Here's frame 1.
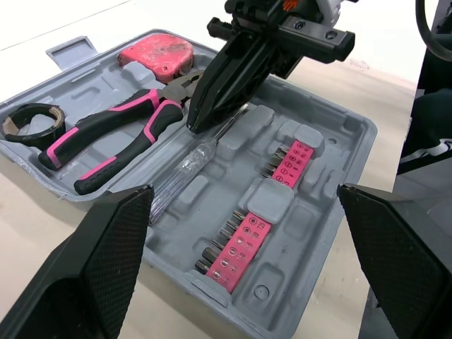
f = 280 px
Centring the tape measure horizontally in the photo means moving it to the right.
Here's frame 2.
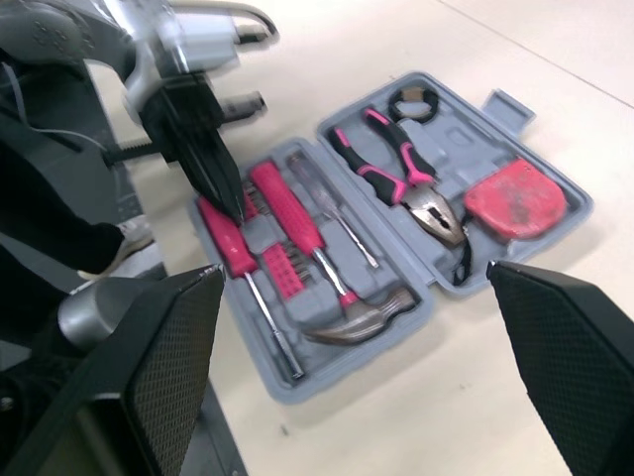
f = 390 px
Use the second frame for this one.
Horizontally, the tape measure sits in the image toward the right.
